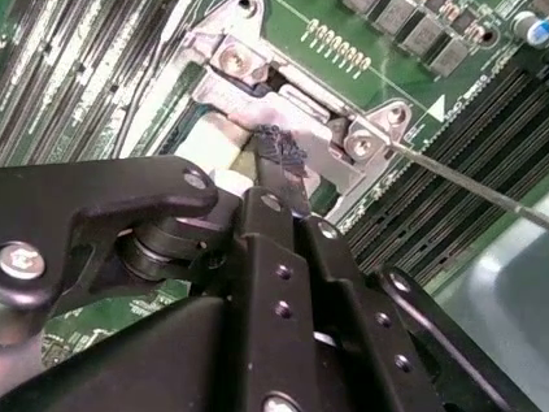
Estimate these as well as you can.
How far is point column 547, row 313 from where the picture was taken? [inches] Tell me briefly. Answer: The camera is 6.5 inches from point column 547, row 313.
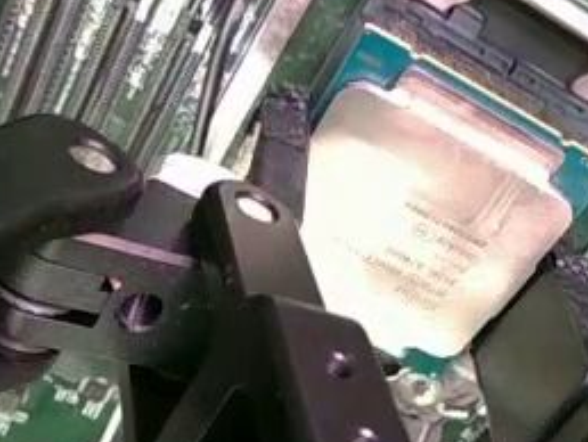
How far is point column 388, row 306 from where the picture was taken? [inches] Tell me briefly. Answer: The camera is 6.0 inches from point column 388, row 306.
